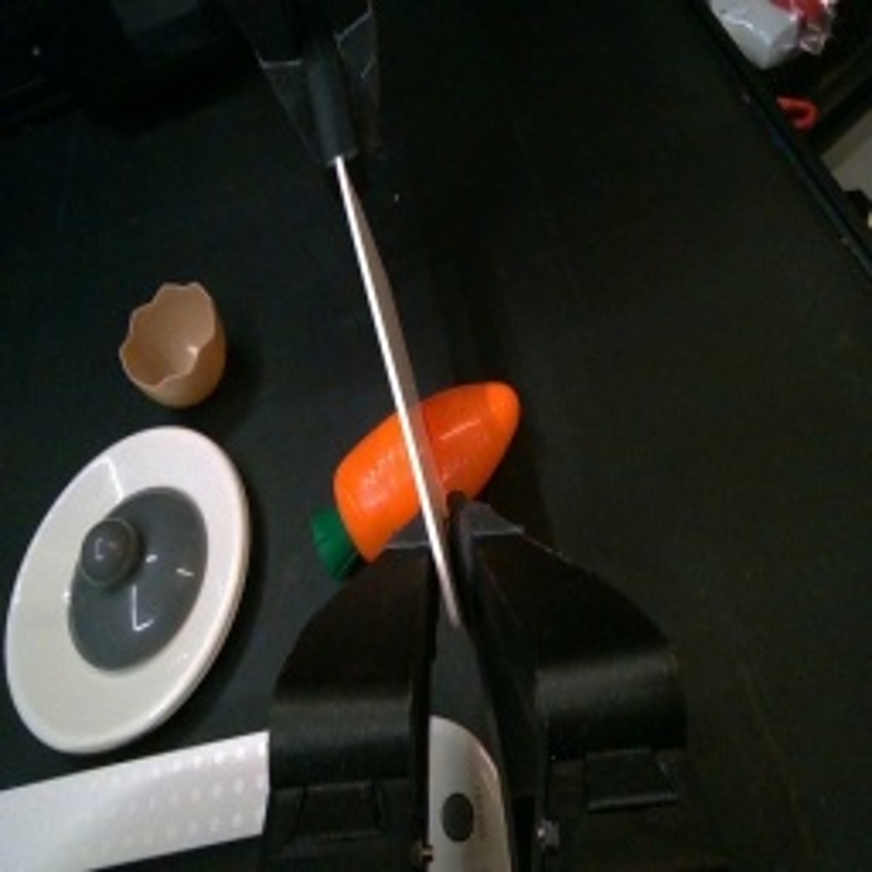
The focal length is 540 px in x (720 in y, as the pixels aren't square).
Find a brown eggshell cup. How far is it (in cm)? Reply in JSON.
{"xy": [178, 335], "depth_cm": 25.9}
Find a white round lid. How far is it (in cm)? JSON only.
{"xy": [137, 580], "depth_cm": 20.3}
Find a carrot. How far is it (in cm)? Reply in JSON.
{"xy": [379, 488], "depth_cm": 18.1}
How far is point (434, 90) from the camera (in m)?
0.319
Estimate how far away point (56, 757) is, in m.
0.199
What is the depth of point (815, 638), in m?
0.173
